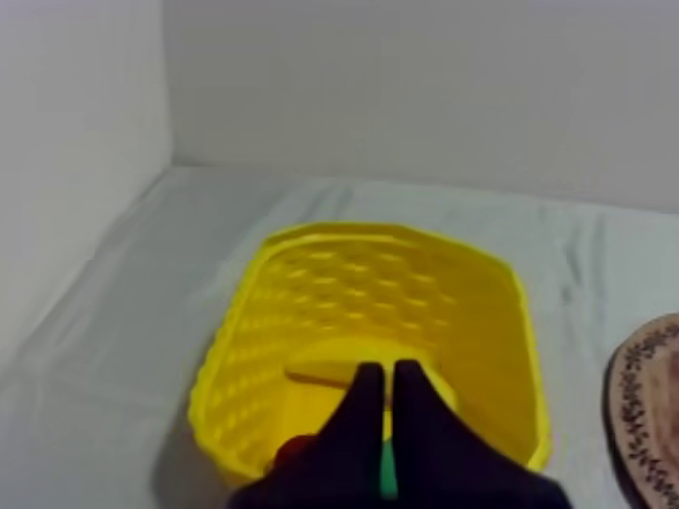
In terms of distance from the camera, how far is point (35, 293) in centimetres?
47.3

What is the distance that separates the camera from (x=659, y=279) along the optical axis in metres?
0.547

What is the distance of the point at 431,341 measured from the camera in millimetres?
425

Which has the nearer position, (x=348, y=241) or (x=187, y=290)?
(x=348, y=241)

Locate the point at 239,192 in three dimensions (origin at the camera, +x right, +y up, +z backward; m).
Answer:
(-0.136, 0.083, -0.699)

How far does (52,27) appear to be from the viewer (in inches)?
17.07

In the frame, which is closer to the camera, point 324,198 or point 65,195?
point 65,195

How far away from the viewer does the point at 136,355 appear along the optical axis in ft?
1.468

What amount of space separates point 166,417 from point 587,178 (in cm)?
62.4

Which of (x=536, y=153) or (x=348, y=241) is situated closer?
(x=348, y=241)

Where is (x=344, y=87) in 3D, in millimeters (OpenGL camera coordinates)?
(5, 225, -682)

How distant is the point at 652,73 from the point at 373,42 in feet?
1.255

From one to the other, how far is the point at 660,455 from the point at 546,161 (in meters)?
0.455

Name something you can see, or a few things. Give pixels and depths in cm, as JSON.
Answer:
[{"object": "basket", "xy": [369, 339], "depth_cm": 44.0}]

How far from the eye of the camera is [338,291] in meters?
0.425

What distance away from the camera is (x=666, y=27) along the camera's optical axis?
547 millimetres

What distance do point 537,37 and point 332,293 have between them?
438 millimetres

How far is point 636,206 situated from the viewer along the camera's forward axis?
0.691 m
